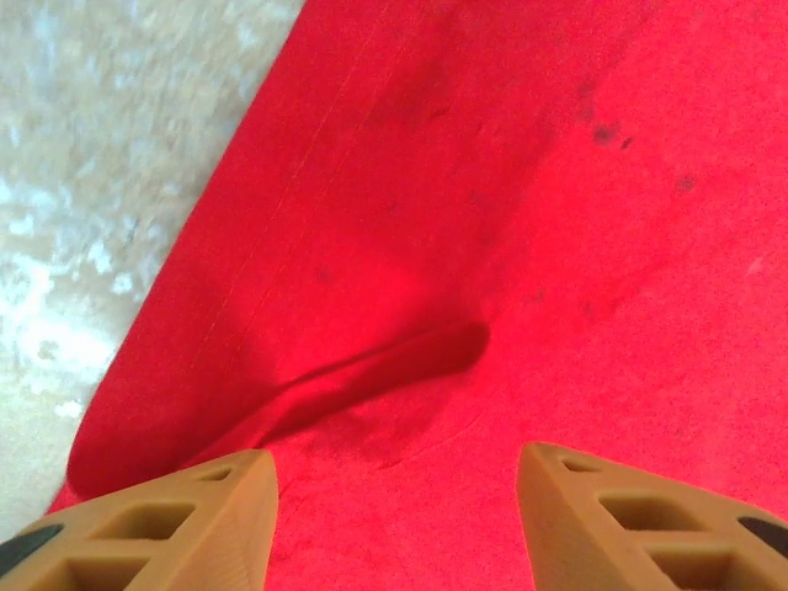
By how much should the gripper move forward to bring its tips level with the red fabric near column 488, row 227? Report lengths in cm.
The red fabric near column 488, row 227: 3.3 centimetres.

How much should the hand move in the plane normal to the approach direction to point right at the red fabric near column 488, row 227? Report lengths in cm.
Move the gripper 2.1 centimetres to the right and 3.8 centimetres up.

